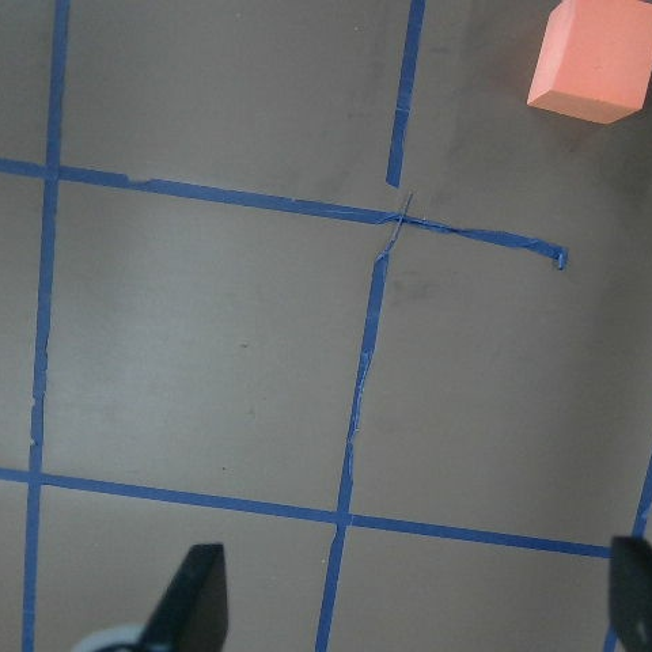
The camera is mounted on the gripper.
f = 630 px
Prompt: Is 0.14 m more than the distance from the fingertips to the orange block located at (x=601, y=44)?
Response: No

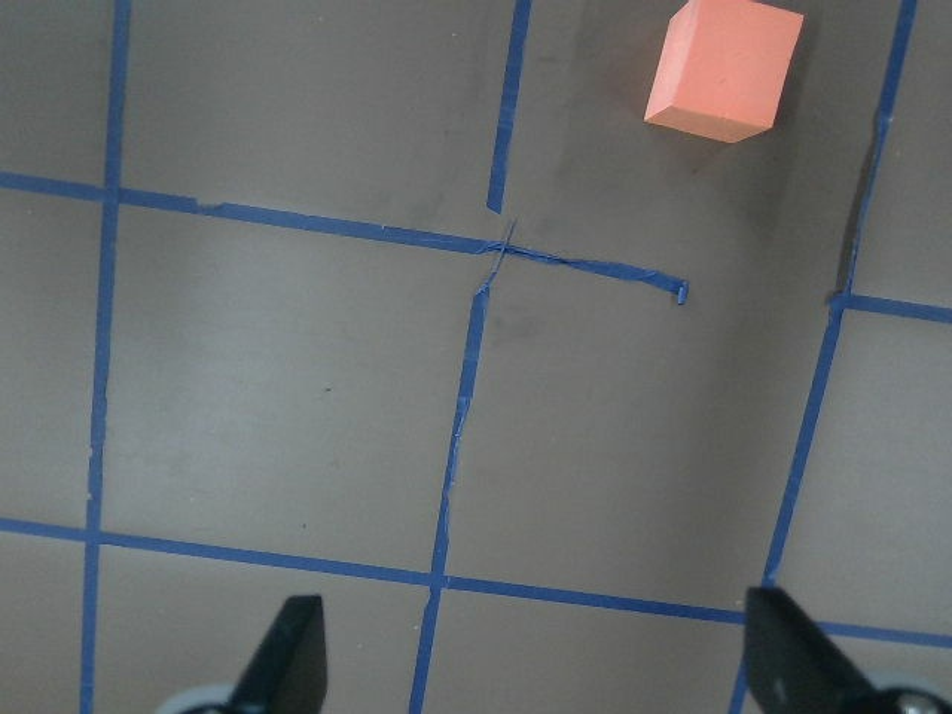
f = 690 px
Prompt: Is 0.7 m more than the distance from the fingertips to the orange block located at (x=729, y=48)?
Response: Yes

